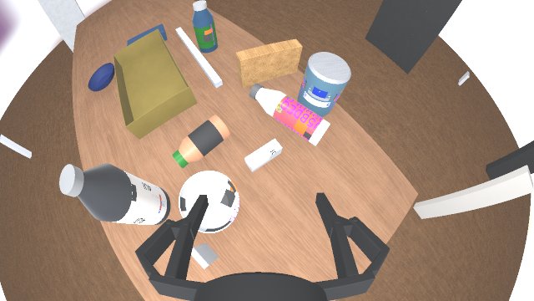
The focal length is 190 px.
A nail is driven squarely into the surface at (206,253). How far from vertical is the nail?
90°
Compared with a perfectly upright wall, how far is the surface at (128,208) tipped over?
0°
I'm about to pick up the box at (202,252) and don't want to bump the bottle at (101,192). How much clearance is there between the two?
78 millimetres
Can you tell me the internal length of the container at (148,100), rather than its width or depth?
271 millimetres
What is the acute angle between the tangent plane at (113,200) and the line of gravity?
30°
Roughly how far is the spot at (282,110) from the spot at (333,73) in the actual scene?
104 millimetres
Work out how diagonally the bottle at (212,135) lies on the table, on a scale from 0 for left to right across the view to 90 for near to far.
43°
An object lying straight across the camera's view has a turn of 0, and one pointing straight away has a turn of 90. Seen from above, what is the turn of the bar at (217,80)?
55°
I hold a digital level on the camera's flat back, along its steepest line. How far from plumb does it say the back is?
69°
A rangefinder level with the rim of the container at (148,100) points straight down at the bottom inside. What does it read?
52 millimetres
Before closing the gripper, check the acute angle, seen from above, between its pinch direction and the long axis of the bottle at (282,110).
38°
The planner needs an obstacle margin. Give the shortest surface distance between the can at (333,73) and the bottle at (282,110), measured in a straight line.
7 millimetres
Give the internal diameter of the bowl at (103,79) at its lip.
94 millimetres
